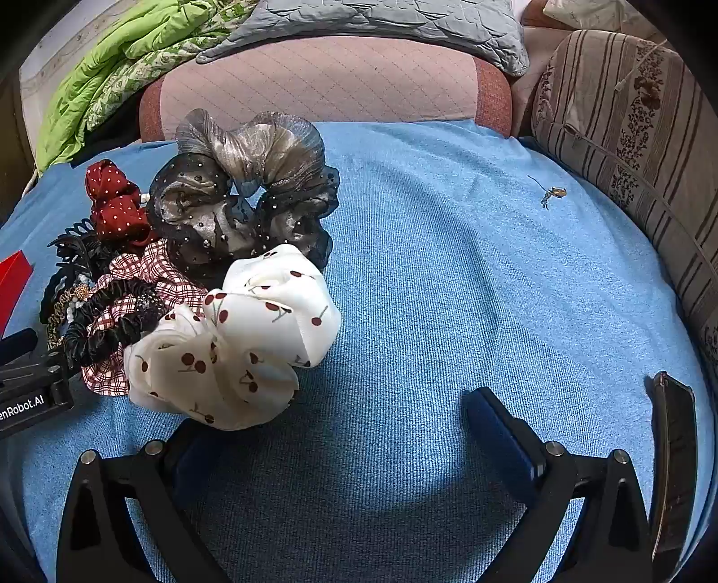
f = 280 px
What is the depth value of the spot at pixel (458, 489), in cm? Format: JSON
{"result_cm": 8.7}
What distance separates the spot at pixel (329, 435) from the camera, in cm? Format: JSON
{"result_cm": 10.2}
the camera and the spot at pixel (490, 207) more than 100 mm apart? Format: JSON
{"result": true}
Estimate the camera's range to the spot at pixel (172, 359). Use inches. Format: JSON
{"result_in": 2.9}
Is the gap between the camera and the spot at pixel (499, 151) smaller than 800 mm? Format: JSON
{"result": true}
